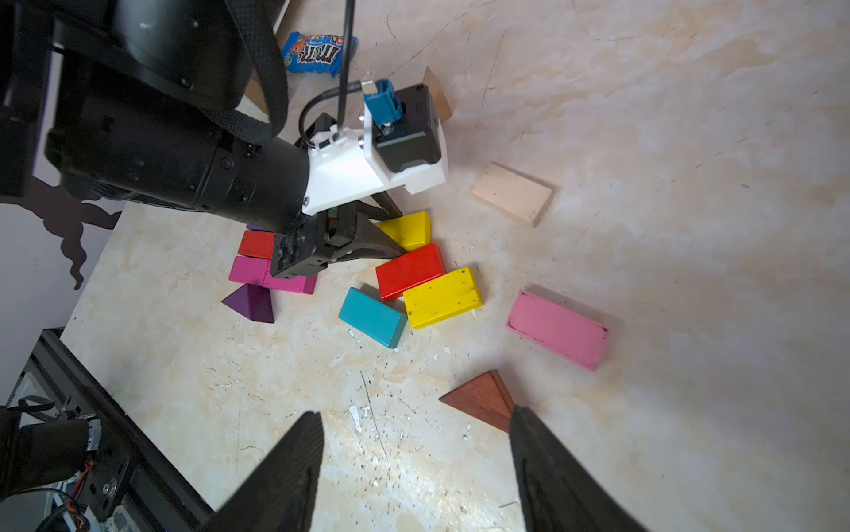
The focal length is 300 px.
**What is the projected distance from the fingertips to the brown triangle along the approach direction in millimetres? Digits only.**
76

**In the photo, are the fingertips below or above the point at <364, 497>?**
above

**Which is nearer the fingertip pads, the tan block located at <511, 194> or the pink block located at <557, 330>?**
pink block

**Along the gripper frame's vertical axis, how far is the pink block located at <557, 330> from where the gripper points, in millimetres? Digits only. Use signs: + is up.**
-48

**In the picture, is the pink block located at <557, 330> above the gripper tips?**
yes

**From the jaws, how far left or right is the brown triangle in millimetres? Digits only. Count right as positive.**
+45

